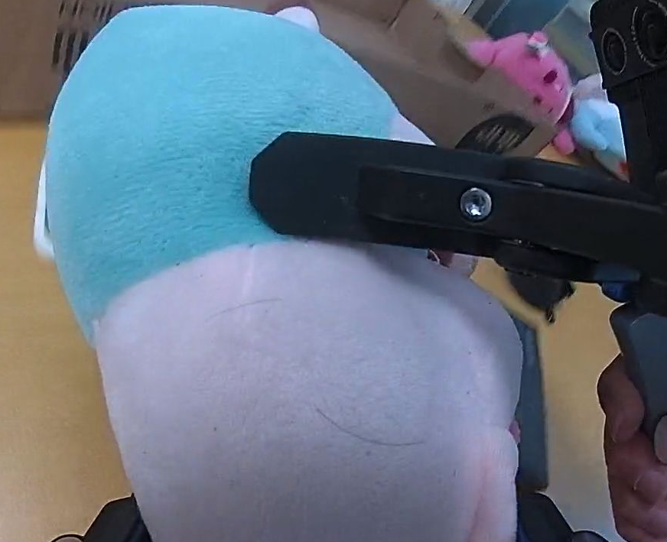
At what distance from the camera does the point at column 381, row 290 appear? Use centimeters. 8.6 cm
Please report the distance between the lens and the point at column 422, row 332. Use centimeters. 8.6 cm
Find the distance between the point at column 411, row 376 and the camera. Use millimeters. 81 mm
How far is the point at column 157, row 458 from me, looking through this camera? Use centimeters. 7.5 cm
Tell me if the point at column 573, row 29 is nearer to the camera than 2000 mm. yes
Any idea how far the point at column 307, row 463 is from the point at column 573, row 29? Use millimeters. 1193 mm
